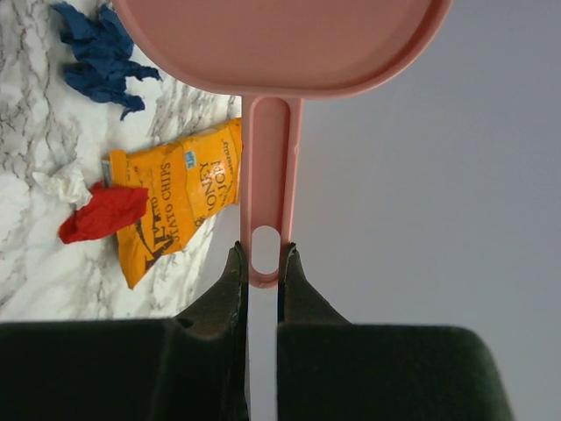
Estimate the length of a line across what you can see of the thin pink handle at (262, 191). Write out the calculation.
Actual size ≈ 2.1 cm
Endpoints: (241, 191), (293, 192)
Size in pixels = √((293 − 241)² + (192 − 191)²) = 52 px
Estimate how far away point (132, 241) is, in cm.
40.5
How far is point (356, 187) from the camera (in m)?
0.557
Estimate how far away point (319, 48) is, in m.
0.119
